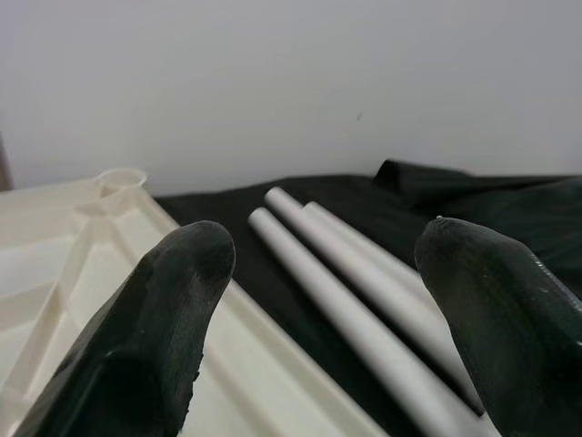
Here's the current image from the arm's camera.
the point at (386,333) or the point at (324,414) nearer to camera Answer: The point at (324,414)
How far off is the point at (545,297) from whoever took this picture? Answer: About 2.4 in
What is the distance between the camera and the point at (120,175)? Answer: About 18.4 in
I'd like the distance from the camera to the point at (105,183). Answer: About 18.0 in
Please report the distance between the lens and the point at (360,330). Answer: About 12.0 in
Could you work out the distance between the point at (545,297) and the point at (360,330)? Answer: About 10.1 in
